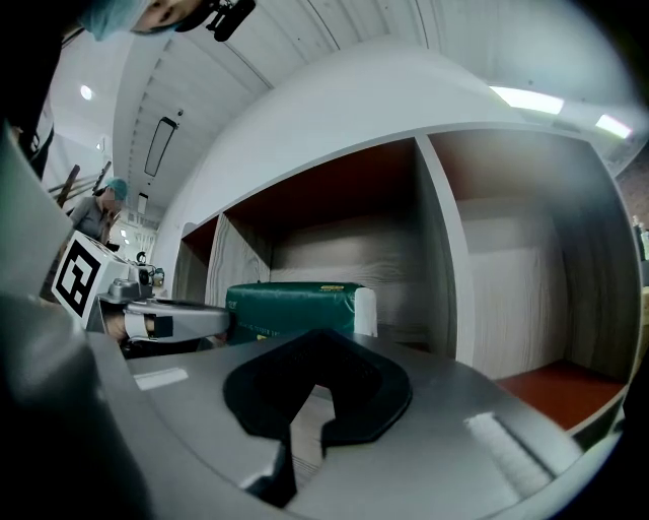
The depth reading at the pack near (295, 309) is twelve centimetres.
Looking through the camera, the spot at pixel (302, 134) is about forty-one centimetres away.
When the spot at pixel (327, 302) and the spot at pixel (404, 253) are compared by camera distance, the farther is the spot at pixel (404, 253).
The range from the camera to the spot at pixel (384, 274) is twenty-two centimetres.
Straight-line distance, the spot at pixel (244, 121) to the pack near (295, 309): one hundred forty-one centimetres.
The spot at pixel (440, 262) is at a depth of eleven centimetres.
